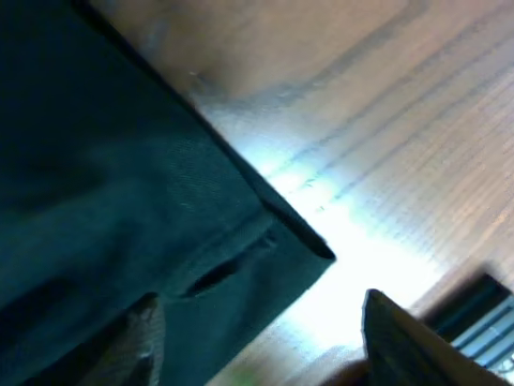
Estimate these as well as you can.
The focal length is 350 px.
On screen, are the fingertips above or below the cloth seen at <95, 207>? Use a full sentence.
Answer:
In the photo, the fingertips are below the cloth seen at <95, 207>.
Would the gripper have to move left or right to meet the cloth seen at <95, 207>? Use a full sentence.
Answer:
The cloth seen at <95, 207> is positioned to the gripper's left.
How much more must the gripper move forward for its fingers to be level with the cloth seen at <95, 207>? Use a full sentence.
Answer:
The approach-axis offset between the TCP and the cloth seen at <95, 207> is 0.049 m.
